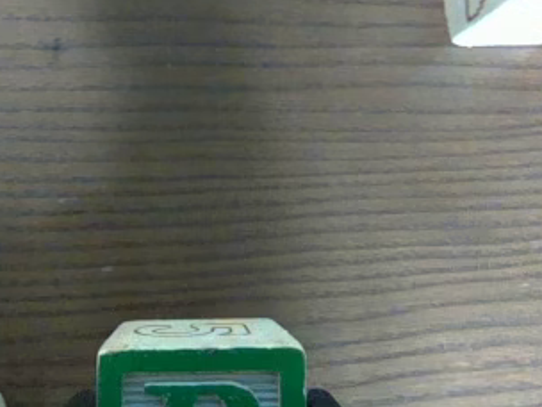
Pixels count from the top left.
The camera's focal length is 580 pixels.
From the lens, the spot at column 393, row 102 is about 15.4 cm away.
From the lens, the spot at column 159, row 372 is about 7.7 cm away.
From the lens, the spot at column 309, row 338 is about 13.8 cm away.
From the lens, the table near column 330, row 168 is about 14.6 cm away.
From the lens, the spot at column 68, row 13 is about 13.0 cm away.
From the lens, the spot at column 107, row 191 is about 12.7 cm away.
